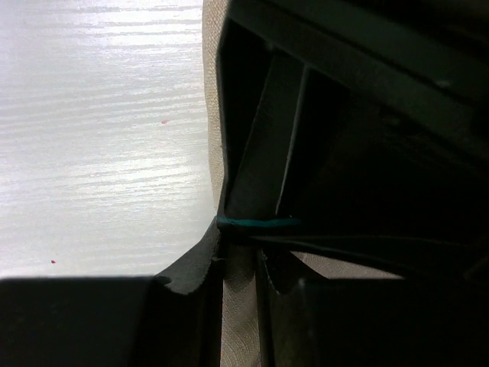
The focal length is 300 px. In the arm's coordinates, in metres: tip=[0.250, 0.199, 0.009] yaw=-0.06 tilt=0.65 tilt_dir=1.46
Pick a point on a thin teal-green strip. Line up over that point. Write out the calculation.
Thin teal-green strip: at (256, 223)
Spot straight below the gripper: (239, 225)
Offset right in the picture ≈ 0.004 m
Offset up in the picture ≈ 0.019 m
Picture right, in the arm's axes = (cos(yaw), sin(yaw)) = (cos(-0.06), sin(-0.06)) = (0.998, -0.060)
Picture up, in the arm's axes = (-sin(yaw), cos(yaw)) = (0.060, 0.998)
Move = offset right * picture right + offset up * picture up = 0.004 * (0.998, -0.060) + 0.019 * (0.060, 0.998) = (0.005, 0.019) m
New position = tip + move = (0.250, 0.199) + (0.005, 0.019) = (0.255, 0.218) m
Distance to move = sqrt(0.005^2 + 0.019^2) = 0.01965 m
Lined up before moving (within 0.02 m)? 0.01965 < 0.02, so yes
